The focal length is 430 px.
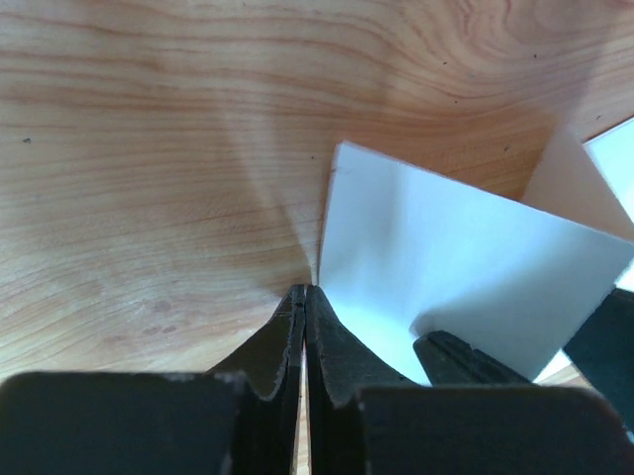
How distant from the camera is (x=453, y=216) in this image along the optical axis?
0.112 meters

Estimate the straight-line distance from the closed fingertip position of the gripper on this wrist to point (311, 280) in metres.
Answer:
0.005

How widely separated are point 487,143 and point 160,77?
0.330 feet

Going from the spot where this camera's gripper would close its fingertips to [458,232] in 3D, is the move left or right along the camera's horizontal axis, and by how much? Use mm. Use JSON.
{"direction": "right", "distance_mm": 42}

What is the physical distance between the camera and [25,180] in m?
0.092

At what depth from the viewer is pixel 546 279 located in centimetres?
10.8

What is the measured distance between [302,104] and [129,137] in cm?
4.1

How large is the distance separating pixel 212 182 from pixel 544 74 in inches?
4.04

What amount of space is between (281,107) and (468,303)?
0.074 m

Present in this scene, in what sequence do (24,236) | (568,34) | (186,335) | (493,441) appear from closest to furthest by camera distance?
1. (493,441)
2. (24,236)
3. (568,34)
4. (186,335)

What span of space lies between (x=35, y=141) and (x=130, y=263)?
1.59 inches

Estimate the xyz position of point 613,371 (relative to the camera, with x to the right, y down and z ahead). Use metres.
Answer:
(0.096, 0.043, 0.138)

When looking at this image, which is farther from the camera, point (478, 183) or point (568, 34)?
point (478, 183)

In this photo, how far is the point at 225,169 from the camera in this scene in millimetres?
109

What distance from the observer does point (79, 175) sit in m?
0.096

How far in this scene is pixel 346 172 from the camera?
12.2cm

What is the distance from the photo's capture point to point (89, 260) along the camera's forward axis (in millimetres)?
111

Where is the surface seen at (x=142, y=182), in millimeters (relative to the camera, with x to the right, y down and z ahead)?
(-43, -13, 103)

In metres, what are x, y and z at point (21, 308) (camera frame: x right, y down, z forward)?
(-0.080, 0.019, 0.112)

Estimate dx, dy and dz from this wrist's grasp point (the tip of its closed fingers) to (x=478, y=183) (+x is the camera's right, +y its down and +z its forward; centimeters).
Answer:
(6.1, -3.8, 0.1)

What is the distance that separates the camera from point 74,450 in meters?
0.029

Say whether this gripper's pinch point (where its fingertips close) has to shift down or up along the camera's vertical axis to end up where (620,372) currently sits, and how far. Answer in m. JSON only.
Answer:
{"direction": "down", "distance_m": 0.024}

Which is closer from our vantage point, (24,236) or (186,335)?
(24,236)

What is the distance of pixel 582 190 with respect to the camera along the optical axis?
0.445ft

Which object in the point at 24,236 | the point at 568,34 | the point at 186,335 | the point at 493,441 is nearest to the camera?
the point at 493,441

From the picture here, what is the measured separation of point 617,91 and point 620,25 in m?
0.026

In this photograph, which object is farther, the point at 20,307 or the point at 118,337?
the point at 118,337
